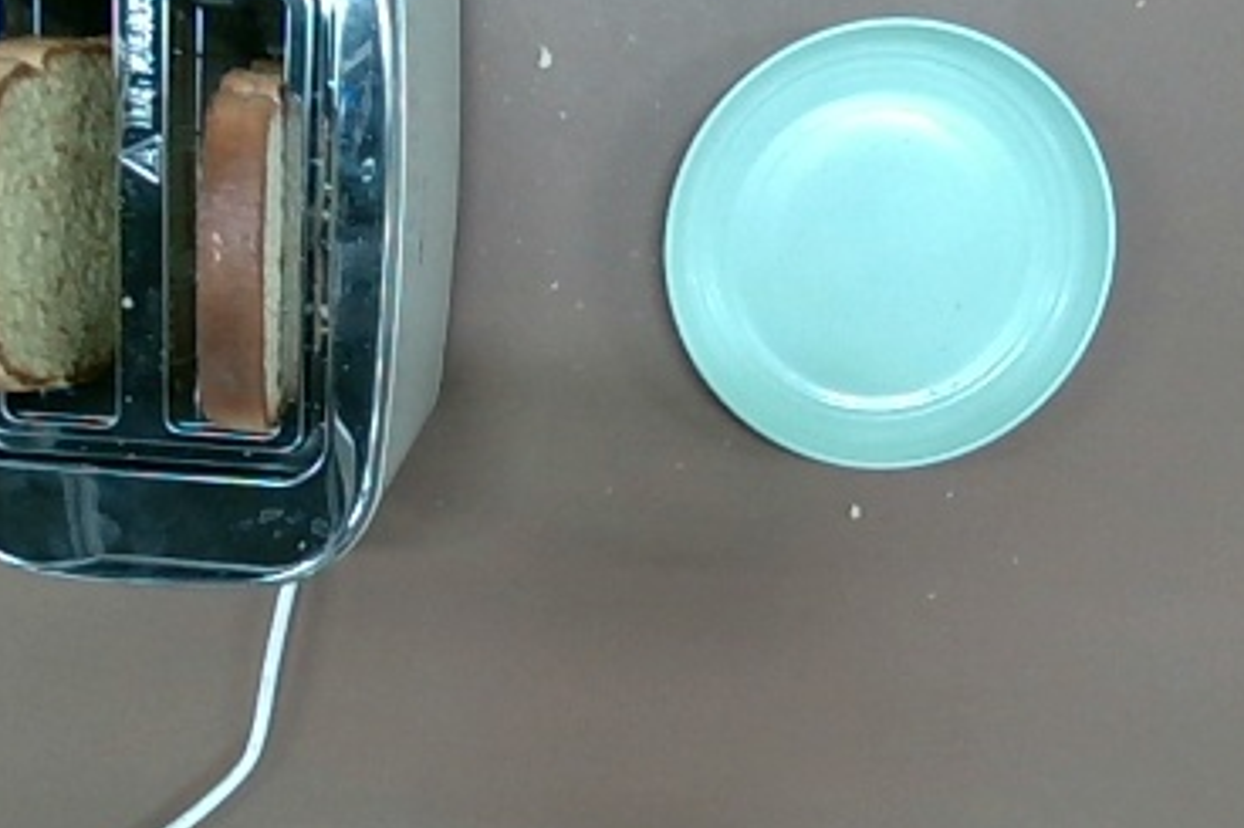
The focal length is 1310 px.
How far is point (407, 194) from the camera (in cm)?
42.9
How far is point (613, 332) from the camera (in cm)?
60.0
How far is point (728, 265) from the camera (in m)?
0.585
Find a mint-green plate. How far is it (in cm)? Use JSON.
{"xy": [890, 207], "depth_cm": 58.5}
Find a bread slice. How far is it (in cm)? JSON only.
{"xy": [18, 123], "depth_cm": 37.2}
